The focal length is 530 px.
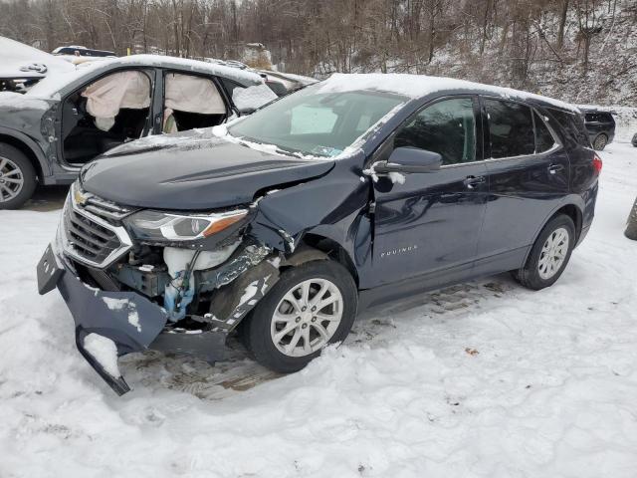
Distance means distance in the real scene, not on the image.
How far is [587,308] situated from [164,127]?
4.77 metres

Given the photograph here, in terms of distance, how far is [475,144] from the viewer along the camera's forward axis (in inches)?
152

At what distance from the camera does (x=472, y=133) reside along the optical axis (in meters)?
3.86

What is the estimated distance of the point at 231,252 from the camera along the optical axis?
2801mm

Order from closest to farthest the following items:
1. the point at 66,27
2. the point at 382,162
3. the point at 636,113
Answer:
the point at 382,162, the point at 636,113, the point at 66,27

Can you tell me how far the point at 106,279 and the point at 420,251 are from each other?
196 centimetres

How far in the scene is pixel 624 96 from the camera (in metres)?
26.0

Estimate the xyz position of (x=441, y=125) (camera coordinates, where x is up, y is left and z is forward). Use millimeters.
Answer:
(787, -856, 3699)

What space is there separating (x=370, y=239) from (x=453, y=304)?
143 centimetres

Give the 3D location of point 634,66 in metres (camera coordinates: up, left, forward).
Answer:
(8.87, -16.24, 27.28)

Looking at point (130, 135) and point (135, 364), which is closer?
point (135, 364)

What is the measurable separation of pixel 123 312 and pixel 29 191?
12.2ft

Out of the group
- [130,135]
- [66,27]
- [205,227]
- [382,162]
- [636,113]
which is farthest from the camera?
[66,27]

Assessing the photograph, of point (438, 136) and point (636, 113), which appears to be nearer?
point (438, 136)

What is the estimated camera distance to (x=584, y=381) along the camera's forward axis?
3.26 meters

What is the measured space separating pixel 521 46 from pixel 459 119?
30145mm

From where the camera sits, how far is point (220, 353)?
2.79 m

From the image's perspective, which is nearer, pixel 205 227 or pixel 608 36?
pixel 205 227

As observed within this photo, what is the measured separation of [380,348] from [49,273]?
2.06 m

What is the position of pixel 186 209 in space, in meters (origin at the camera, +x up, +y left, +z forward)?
(0.15, 0.65, 2.63)

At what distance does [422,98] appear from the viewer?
140 inches

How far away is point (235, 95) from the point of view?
6.49 metres

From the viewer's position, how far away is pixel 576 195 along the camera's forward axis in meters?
4.70
